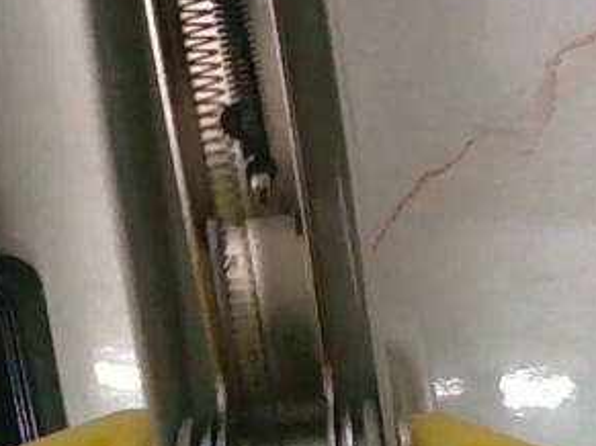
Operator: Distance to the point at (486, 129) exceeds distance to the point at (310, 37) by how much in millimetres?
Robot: 31 millimetres
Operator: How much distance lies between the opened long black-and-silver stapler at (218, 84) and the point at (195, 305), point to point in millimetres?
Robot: 25 millimetres
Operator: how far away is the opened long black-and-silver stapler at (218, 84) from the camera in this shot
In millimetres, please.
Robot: 86 millimetres
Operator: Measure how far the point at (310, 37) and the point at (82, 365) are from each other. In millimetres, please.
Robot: 78 millimetres
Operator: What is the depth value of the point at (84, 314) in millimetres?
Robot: 135 millimetres
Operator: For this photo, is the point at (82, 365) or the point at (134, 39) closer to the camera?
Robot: the point at (134, 39)
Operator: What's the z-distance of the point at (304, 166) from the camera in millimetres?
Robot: 89 millimetres
